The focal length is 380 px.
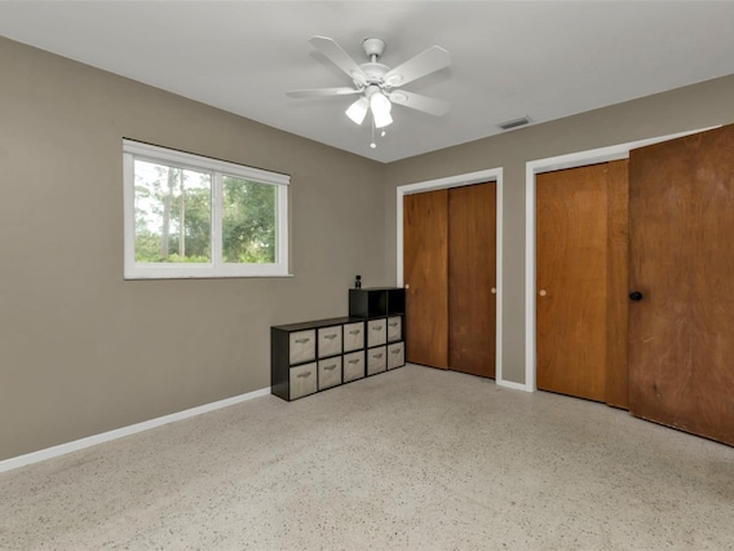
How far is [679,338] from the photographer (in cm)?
250

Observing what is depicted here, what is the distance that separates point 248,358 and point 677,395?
10.9 feet

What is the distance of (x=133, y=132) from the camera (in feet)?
8.95

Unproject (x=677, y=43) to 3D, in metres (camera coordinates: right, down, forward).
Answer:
(1.82, -1.36, 2.11)

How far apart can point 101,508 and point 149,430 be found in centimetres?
93

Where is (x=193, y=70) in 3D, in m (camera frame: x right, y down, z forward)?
(-1.16, -1.37, 2.57)

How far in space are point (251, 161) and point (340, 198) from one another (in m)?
1.08

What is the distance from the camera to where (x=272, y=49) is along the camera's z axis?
2300mm

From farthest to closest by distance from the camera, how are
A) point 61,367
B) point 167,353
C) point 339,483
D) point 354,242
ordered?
point 354,242, point 167,353, point 61,367, point 339,483

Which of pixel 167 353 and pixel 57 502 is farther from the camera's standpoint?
pixel 167 353

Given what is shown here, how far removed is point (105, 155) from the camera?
8.59 feet

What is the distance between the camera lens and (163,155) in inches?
113

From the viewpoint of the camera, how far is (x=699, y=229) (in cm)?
240

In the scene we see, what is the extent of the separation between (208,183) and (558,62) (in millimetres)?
2769

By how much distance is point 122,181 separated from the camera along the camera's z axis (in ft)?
8.82

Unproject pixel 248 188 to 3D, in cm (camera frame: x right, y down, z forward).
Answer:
(-107, -80, 348)

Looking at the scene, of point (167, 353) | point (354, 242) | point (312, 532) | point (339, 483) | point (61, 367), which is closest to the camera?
point (312, 532)

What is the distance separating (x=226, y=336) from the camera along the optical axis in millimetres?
3231

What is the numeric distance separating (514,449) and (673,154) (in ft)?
7.58

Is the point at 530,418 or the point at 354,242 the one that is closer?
the point at 530,418

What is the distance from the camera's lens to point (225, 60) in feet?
7.99

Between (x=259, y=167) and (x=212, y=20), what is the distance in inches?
57.1
